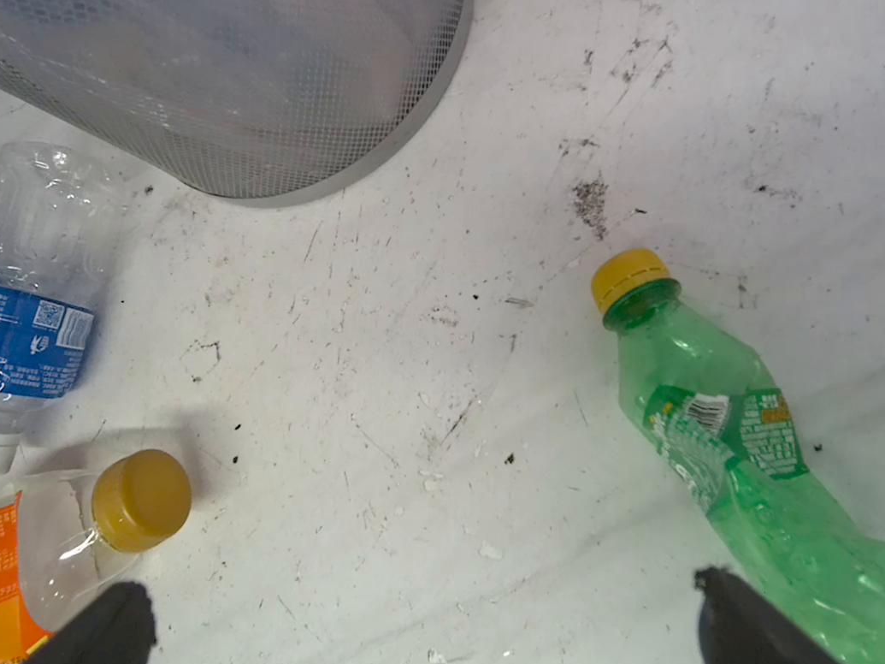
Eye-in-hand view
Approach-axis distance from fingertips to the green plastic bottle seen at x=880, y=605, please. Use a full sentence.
The green plastic bottle seen at x=880, y=605 lies ahead of the gripper tips, along the gripper axis, by 3.4 cm.
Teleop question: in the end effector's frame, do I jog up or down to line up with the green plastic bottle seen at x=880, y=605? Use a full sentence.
To aim directly at the green plastic bottle seen at x=880, y=605, the end effector must shift, in its own frame, down.
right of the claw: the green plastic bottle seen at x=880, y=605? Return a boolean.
True
